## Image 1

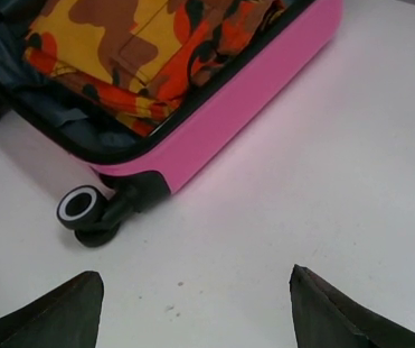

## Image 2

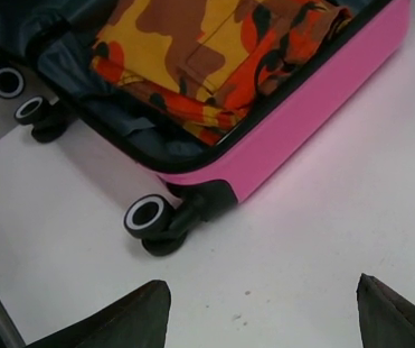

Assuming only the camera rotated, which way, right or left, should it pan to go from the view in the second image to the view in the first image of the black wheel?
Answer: Right.
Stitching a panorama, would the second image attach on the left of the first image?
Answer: Yes.
